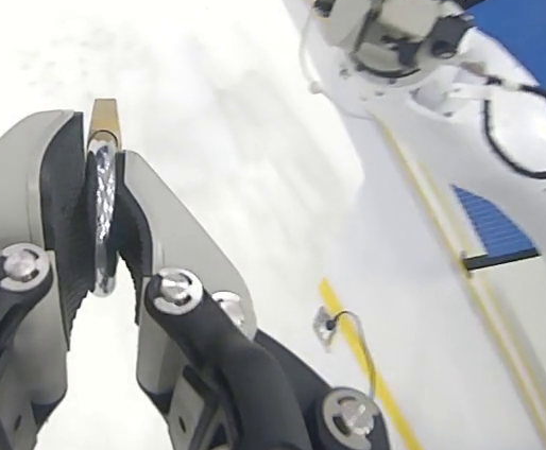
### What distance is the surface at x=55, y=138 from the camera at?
3.9 inches

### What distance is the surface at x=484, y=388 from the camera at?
129.9 inches

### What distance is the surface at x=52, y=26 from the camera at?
12.2 inches

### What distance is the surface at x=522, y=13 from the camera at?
108.7 inches

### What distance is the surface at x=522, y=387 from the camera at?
154.9 inches

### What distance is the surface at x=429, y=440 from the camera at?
96.7 inches

